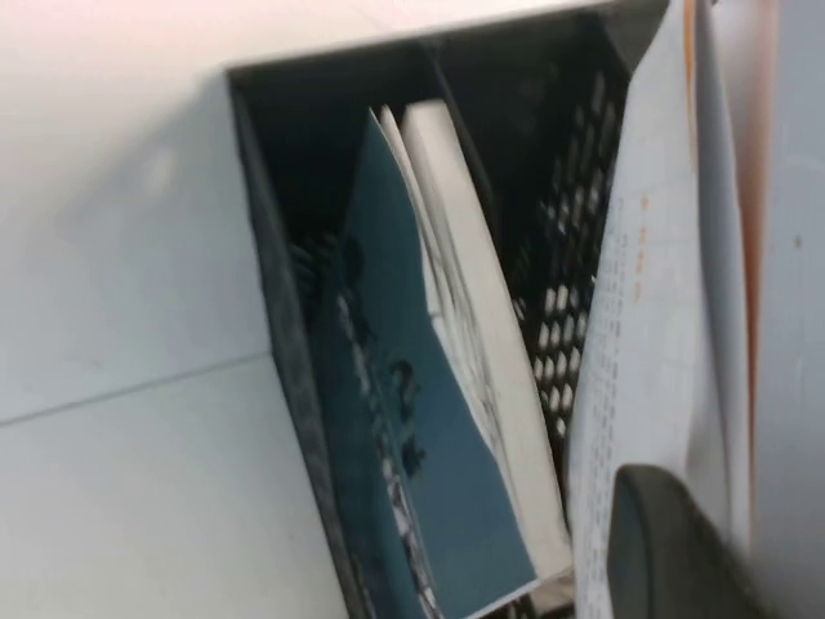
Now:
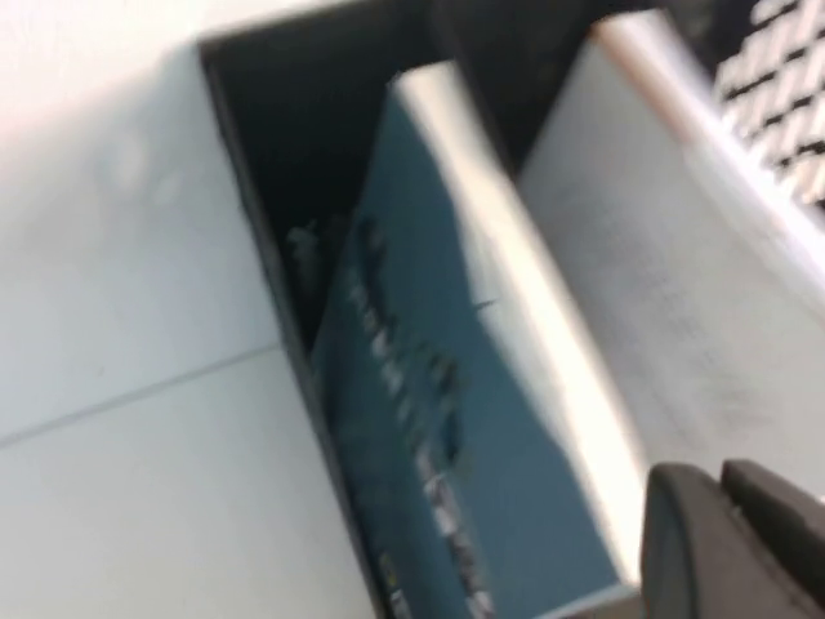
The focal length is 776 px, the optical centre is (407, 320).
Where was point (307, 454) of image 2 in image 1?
[290, 458]
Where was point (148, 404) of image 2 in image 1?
[140, 402]
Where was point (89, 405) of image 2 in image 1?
[83, 400]
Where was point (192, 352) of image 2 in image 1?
[186, 355]
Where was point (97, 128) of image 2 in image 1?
[128, 140]
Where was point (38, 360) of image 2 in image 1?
[42, 353]
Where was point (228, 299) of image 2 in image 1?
[226, 306]
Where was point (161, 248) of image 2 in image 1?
[171, 254]
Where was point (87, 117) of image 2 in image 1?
[120, 131]
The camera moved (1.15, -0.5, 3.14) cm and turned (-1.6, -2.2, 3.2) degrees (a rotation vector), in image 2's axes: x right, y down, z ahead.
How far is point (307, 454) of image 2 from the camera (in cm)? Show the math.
Same point in image 1: (290, 458)
Lens distortion: small
Corrected for the turn = (290, 458) rotated by (1.6, 2.2, -3.2) degrees = (328, 441)
Parallax in x = 328 - 307 = 21 px
Pixels from centre = 328 - 407 = -79 px
Depth = (focal length * move right - pixels from centre * move ahead) / parallax = (776 * 1.15 - (-79) * 3.14) / 21 = (892.4 - (-248.06)) / 21 = 1140.46 / 21 = 54.3 cm
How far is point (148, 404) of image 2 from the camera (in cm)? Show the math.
Same point in image 1: (140, 402)
Lens distortion: small
Corrected for the turn = (140, 402) rotated by (1.6, 2.2, -3.2) degrees = (178, 393)
Parallax in x = 178 - 148 = 30 px
Pixels from centre = 178 - 407 = -229 px
Depth = (focal length * move right - pixels from centre * move ahead) / parallax = (776 * 1.15 - (-229) * 3.14) / 30 = (892.4 - (-719.06)) / 30 = 1611.46 / 30 = 53.7 cm
